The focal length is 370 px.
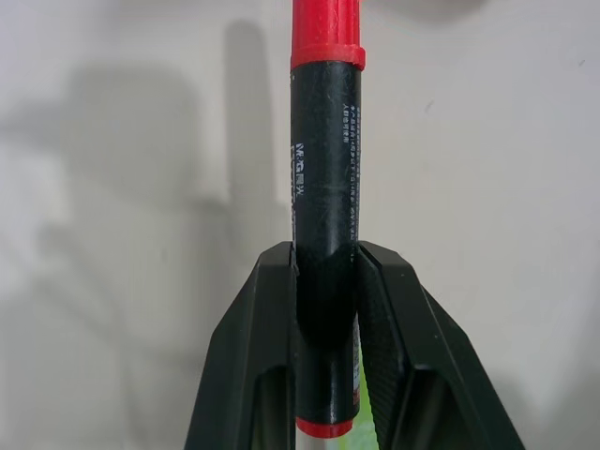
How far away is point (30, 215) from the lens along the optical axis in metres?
0.159

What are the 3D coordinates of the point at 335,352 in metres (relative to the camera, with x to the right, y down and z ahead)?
(0.009, 0.032, 0.093)

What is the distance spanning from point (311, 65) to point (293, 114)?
0.041 ft

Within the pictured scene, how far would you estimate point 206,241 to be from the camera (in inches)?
5.97

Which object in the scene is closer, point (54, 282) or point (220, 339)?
point (220, 339)

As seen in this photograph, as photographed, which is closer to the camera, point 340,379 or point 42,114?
point 340,379

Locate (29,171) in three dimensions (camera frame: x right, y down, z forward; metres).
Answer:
(-0.118, -0.024, 0.161)

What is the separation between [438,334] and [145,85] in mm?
153

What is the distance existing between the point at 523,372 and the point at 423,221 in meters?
0.067

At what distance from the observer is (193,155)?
0.155 meters

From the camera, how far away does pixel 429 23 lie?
151 millimetres

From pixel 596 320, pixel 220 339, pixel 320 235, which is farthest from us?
pixel 596 320

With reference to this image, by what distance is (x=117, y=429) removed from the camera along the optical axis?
14.8 cm

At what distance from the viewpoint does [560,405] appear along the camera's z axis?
0.439 feet

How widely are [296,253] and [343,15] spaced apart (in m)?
0.058

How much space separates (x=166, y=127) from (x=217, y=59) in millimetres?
37

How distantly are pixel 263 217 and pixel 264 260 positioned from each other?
0.068 metres

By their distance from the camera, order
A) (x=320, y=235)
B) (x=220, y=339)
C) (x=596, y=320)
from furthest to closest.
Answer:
(x=596, y=320) > (x=320, y=235) > (x=220, y=339)

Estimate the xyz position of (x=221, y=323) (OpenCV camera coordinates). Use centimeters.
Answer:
(-1.5, 1.8, 6.9)

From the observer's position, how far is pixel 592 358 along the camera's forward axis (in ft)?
0.442

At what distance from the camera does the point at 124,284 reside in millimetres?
153

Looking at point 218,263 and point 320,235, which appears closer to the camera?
point 320,235

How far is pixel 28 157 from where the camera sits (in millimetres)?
161
